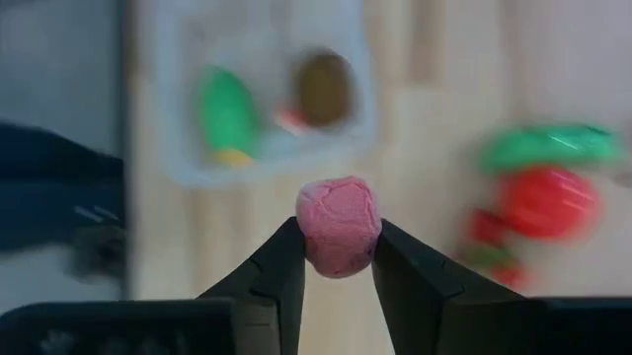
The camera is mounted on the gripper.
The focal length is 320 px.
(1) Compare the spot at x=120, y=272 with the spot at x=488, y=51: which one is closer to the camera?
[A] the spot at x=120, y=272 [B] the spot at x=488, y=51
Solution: B
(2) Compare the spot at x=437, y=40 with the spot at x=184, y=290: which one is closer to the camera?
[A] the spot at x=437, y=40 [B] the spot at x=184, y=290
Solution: A
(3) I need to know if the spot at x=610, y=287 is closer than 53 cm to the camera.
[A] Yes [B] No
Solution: A
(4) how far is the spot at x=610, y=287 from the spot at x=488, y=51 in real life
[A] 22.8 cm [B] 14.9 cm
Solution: A
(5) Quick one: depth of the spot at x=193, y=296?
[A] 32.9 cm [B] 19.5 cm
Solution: A
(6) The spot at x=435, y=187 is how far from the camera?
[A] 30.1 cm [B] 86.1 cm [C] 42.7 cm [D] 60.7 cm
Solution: A
